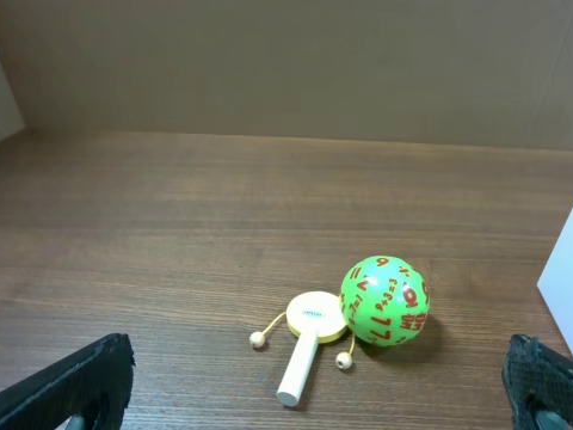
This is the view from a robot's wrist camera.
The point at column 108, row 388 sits 3.5 inches from the camera.
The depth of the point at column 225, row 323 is 12.6 inches.
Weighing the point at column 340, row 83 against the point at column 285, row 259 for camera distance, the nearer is the point at column 285, row 259.
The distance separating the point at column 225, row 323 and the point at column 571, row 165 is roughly 20.8 inches.
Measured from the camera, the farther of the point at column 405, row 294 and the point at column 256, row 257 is the point at column 256, row 257.
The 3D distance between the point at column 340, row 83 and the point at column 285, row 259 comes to 12.4 inches.
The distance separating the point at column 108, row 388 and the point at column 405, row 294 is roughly 8.1 inches.
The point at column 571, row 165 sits 20.5 inches from the camera.
